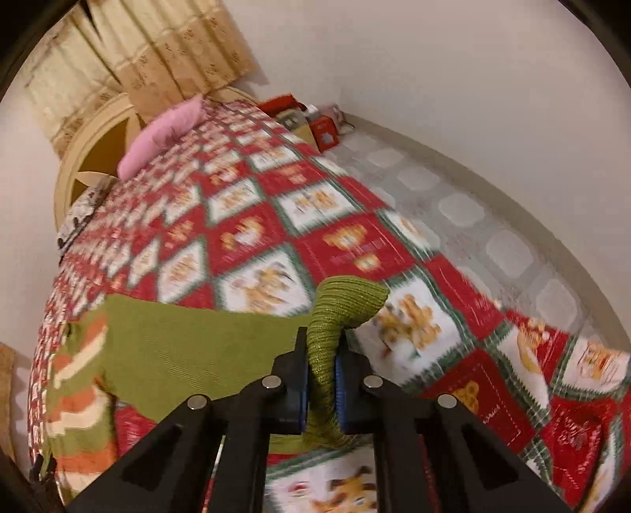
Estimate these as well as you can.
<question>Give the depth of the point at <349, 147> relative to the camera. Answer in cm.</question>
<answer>151.9</answer>
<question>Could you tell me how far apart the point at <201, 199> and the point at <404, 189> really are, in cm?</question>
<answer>104.6</answer>
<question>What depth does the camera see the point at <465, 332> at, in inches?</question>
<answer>6.4</answer>
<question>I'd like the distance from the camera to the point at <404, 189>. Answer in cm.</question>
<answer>114.6</answer>
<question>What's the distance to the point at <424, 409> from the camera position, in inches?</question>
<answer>2.5</answer>
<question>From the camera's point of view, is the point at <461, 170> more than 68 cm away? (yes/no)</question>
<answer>Yes.</answer>
